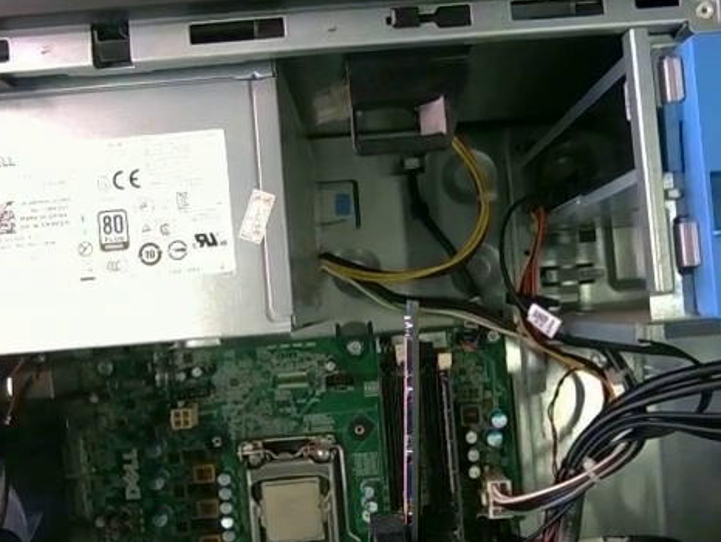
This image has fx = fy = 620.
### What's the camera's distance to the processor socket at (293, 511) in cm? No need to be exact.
31 cm

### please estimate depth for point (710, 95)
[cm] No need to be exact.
17 cm

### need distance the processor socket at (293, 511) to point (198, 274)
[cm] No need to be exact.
18 cm

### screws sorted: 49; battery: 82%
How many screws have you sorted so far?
I have sorted 49 screws so far.

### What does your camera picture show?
It shows the inside of an open desktop computer, with its power supply, green motherboard, memory module and cables in view.

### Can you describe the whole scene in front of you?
I'm looking into an open desktop computer case with a silver power supply at the upper left and a green circuit board below it. A memory module stands upright on the board near a square metal-topped processor, and bundles of black and coloured cables run along the right side. A blue plastic part is visible at the upper right, next to a metal drive bay.

